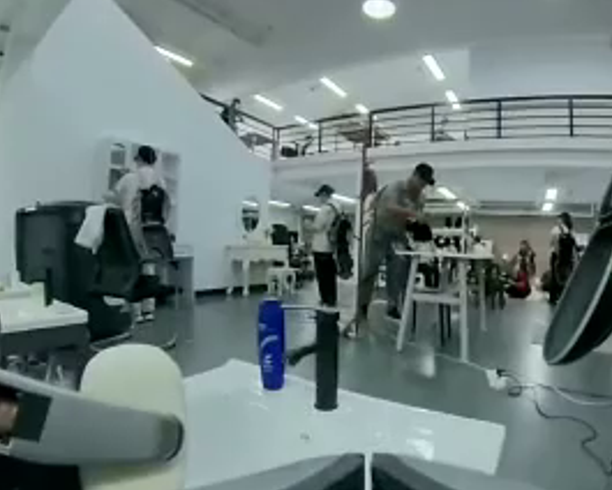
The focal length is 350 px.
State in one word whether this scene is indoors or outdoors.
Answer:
Indoors
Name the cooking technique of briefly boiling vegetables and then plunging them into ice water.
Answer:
Blanching
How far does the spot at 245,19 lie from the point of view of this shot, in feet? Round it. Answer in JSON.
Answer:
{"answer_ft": 21}
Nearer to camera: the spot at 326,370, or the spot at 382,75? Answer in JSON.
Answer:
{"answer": "spot at 326,370"}
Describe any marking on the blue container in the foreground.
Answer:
It has small, pale markings on its front that are too blurry to read.
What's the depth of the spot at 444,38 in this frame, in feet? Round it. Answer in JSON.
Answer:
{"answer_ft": 19}
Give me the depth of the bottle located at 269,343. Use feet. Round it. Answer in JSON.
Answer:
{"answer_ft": 2}
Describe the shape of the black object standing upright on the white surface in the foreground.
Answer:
It is a tall, slim upright column with a thin arm sticking out from its side near the top.
